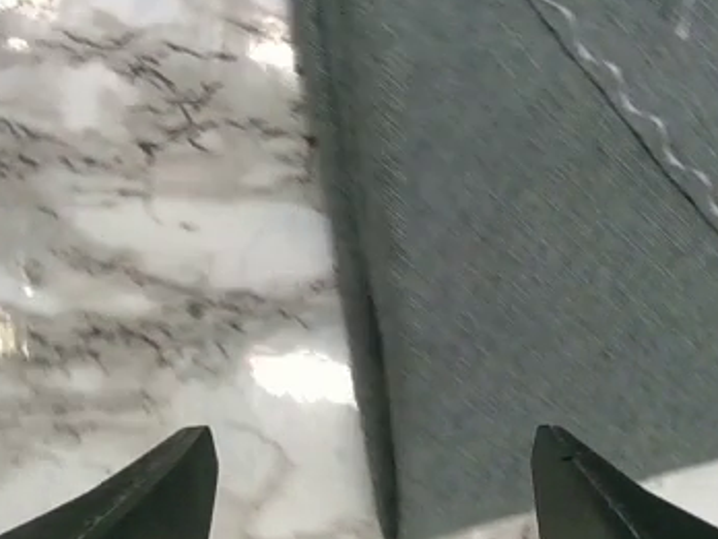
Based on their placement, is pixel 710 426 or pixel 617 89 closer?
pixel 617 89

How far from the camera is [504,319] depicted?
22.6cm

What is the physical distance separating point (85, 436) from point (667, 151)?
0.185 m

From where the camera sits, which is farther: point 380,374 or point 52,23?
point 380,374

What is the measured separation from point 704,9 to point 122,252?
0.569 feet

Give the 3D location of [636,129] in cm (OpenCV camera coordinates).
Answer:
(7.9, -4.0, 23.1)

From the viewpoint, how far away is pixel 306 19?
8.24 inches

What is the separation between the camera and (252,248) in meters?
0.222

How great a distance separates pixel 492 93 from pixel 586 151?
37 millimetres

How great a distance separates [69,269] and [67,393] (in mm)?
34

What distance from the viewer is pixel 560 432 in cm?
13.9

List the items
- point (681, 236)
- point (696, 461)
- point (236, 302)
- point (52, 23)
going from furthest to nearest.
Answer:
point (696, 461) → point (681, 236) → point (236, 302) → point (52, 23)

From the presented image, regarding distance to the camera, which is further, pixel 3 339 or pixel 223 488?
pixel 223 488

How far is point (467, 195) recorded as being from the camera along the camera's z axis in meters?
0.212

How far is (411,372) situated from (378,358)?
0.020m

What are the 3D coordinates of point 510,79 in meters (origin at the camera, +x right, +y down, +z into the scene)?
(0.040, -0.049, 0.214)

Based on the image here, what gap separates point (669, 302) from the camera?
252mm

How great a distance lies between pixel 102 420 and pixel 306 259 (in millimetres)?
71

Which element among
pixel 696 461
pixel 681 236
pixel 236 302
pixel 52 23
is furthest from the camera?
pixel 696 461

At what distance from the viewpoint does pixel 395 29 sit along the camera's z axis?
184mm

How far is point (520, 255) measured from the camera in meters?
0.226

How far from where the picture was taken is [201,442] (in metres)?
0.140

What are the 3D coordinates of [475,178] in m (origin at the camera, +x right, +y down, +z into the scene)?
(0.031, -0.023, 0.212)
